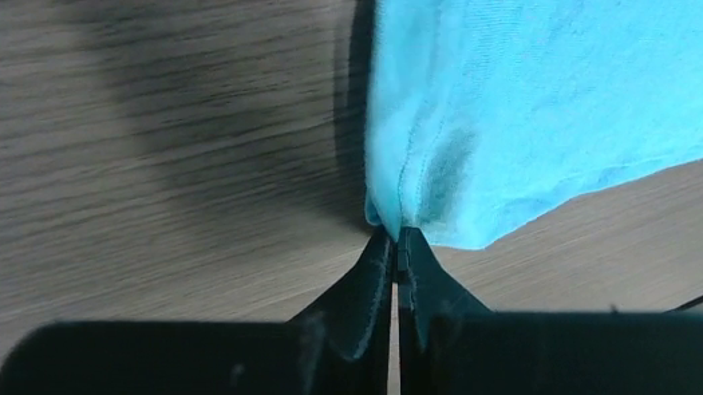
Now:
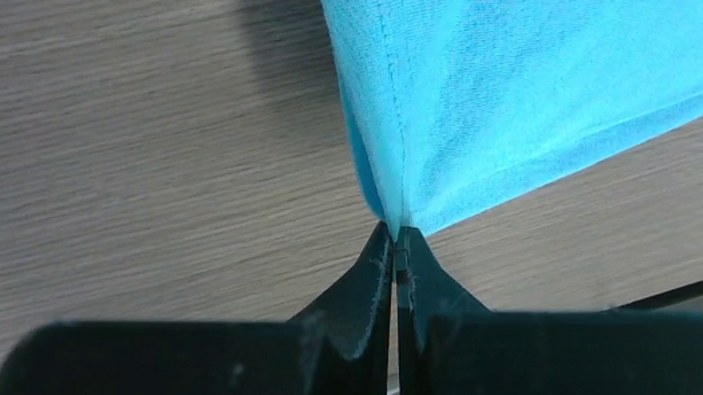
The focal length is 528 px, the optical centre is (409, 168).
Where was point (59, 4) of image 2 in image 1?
[84, 271]
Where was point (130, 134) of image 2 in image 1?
hidden
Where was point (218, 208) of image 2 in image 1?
hidden
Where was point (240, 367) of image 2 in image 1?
on the gripper
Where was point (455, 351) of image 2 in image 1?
on the gripper
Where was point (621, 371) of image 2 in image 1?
on the gripper
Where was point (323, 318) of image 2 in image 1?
on the gripper
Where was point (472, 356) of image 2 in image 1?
on the gripper
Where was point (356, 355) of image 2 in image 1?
on the gripper
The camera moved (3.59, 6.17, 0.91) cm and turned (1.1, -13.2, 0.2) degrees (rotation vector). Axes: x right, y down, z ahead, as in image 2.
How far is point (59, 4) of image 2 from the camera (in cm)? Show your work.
Same point in image 1: (84, 271)
Lens distortion: small
Corrected for the turn = (84, 271) rotated by (-1.1, 13.2, -0.2) degrees = (233, 271)
Shift in y = 271 - 4 = 267 px
Pixels from centre = 271 - 168 = 103 px
Depth = (focal length * move down - pixels from centre * move ahead) / shift = (528 * 6.17 - 103 * 0.91) / 267 = (3257.76 - 93.73) / 267 = 3164.03 / 267 = 11.9 cm
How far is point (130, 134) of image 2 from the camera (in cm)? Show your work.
Same point in image 1: hidden, so can't triangulate
Estimated depth ≈ 14.5 cm
